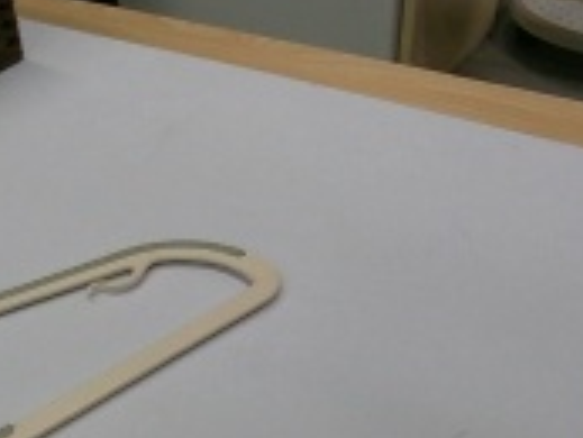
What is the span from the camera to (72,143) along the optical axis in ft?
1.444

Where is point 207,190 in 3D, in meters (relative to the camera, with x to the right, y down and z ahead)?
(-0.046, -0.015, 0.397)

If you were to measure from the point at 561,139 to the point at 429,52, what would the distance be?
4.198 ft

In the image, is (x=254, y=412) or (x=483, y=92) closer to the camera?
(x=254, y=412)

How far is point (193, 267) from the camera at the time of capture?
0.342 meters

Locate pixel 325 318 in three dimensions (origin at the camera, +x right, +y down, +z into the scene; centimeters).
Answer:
(1.4, 4.3, 31.6)

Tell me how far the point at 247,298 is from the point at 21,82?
0.289m

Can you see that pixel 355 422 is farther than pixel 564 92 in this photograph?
No

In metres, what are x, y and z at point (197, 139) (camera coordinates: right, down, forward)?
(-0.057, -0.047, 0.440)

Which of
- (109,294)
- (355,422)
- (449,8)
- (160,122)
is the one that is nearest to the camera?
(355,422)

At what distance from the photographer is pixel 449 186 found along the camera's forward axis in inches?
15.63

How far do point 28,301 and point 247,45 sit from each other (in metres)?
0.340

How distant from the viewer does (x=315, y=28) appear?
1636 mm

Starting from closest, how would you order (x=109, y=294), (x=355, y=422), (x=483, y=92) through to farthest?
1. (x=355, y=422)
2. (x=109, y=294)
3. (x=483, y=92)

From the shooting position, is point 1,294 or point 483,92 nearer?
point 1,294

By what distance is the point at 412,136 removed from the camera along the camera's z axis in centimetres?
44.1

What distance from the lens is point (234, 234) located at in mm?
364

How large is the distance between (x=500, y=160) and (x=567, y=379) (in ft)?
0.523

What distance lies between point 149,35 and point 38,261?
0.320 meters

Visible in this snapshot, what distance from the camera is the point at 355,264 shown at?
346 mm

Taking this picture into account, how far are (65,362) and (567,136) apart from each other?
0.335m

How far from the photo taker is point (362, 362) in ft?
0.968

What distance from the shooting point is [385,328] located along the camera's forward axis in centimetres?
31.1
